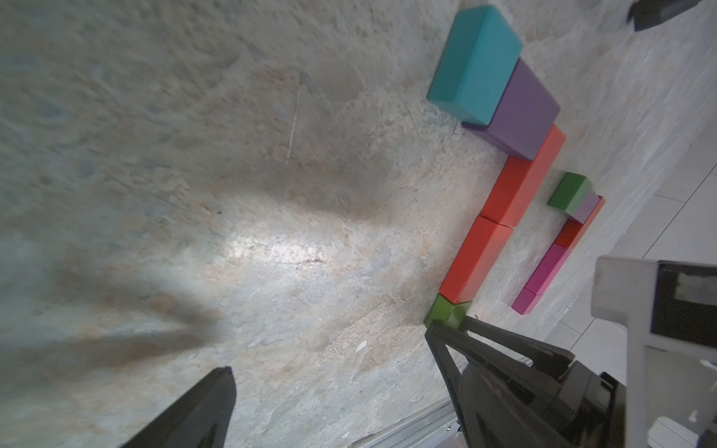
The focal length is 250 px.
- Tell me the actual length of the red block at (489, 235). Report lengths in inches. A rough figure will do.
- 2 inches
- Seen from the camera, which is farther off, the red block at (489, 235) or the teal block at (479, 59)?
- the red block
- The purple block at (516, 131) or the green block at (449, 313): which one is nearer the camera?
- the purple block
